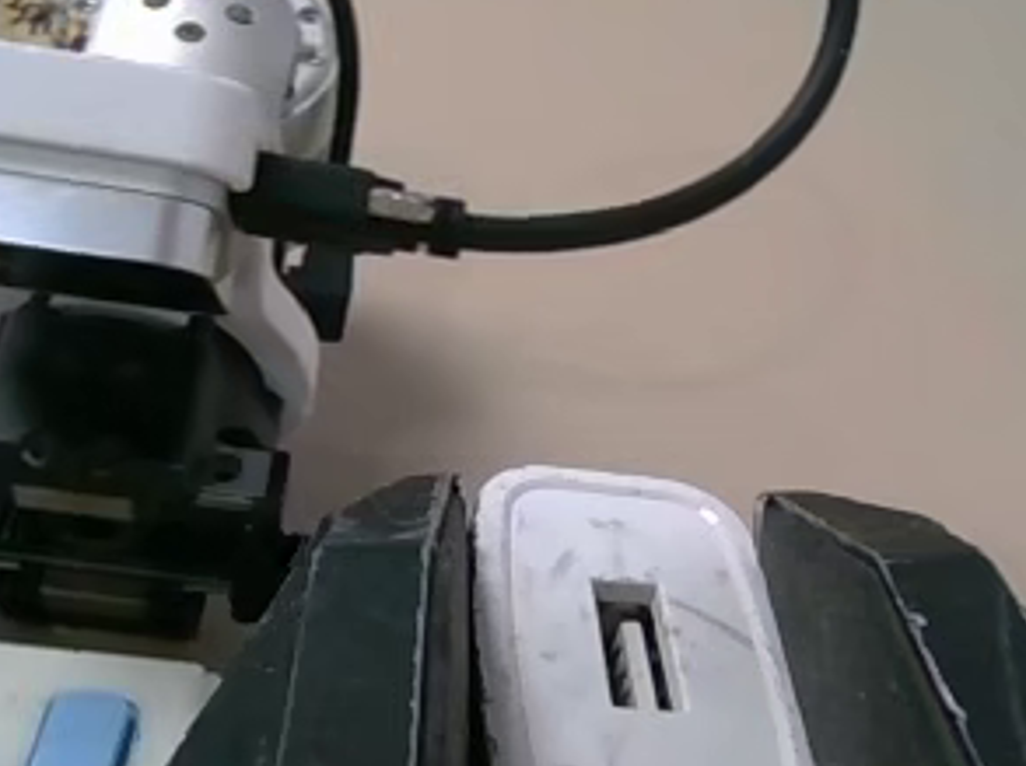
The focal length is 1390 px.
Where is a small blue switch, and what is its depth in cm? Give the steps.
Location: (82, 750)
Edge pixels: (36, 736), (122, 765)
Size in the image = √((122 − 36)² + (765 − 736)²) = 91 px
Actual size ≈ 1.3 cm
Distance from the camera = focal length × actual size / size in the image = 1390 × 1.3 / 91 = 19.9 cm
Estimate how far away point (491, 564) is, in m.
0.096
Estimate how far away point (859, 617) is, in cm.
7.9
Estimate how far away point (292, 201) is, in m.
0.199
